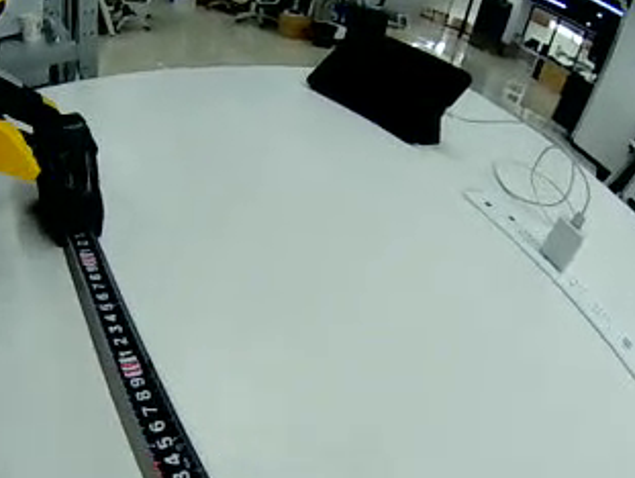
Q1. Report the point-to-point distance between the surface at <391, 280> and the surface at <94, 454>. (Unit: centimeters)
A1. about 24.7 cm

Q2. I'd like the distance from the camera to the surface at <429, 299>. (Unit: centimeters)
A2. about 33.6 cm

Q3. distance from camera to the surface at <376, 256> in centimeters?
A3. about 36.2 cm

